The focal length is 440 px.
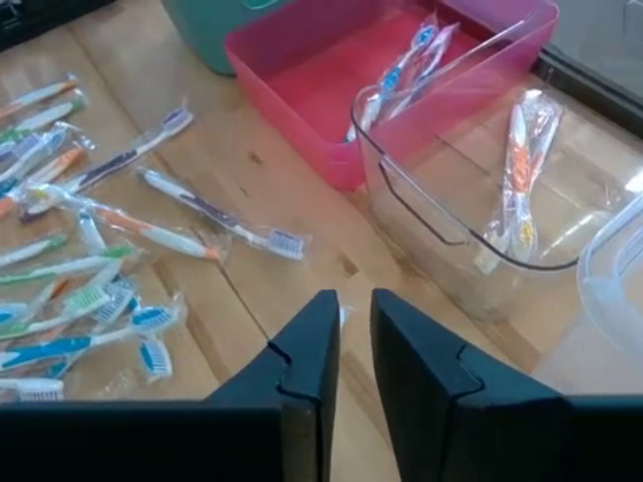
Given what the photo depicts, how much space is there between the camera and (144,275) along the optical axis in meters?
0.354

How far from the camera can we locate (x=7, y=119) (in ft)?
1.543

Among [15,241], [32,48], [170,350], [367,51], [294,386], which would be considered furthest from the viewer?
[32,48]

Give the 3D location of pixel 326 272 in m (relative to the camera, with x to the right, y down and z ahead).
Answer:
(0.004, 0.024, 0.341)

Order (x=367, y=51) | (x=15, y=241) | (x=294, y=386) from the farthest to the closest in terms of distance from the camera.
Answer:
(x=367, y=51)
(x=15, y=241)
(x=294, y=386)

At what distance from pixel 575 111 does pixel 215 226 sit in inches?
13.49

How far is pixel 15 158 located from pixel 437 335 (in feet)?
1.562

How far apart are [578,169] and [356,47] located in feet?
0.845

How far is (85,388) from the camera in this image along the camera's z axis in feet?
1.004

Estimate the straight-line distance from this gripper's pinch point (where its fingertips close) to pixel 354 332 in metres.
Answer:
0.211

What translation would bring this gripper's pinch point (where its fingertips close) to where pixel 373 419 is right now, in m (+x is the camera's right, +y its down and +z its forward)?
(0.023, 0.098, 0.174)

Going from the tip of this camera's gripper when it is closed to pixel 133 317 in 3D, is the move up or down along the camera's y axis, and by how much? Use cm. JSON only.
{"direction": "down", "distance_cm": 3.6}

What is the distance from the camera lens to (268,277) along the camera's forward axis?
1.127 ft

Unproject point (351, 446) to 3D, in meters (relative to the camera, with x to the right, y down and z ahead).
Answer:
(0.019, 0.130, 0.276)

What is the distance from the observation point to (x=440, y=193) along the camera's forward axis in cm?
36.9

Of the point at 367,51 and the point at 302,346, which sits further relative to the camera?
the point at 367,51

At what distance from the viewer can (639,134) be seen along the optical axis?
1.238 feet

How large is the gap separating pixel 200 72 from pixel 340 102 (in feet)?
0.552

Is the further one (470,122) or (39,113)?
(39,113)

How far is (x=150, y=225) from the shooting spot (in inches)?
14.63

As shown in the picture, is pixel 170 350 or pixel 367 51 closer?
pixel 170 350

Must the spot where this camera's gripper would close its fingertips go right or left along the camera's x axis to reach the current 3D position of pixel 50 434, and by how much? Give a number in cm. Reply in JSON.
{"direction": "left", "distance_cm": 3.2}

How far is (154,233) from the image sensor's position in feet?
1.204

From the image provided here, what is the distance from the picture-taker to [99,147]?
1.426 feet

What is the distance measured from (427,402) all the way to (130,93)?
0.502 metres

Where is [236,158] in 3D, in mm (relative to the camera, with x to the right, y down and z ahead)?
(-80, -77, 411)

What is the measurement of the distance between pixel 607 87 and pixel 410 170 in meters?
0.194
